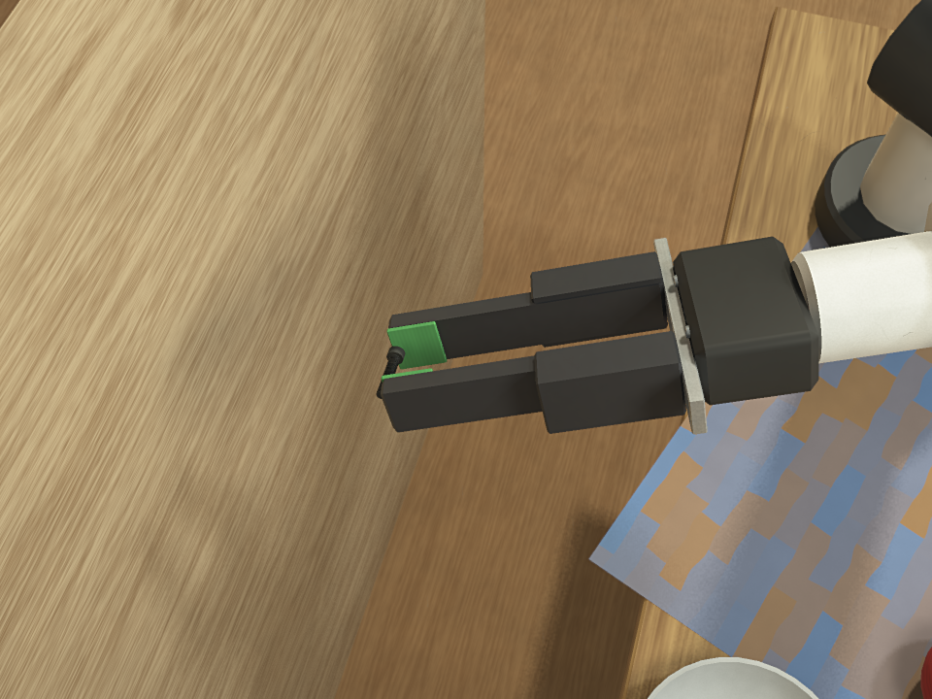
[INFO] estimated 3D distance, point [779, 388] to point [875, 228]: 47 centimeters
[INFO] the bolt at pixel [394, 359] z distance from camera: 45 centimeters
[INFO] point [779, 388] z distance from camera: 40 centimeters
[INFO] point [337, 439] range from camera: 95 centimeters
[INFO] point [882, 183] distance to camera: 78 centimeters
